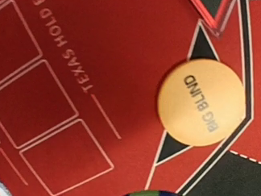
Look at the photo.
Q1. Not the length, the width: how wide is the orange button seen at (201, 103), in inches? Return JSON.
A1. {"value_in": 1.9}

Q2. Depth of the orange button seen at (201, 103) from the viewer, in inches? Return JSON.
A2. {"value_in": 5.6}

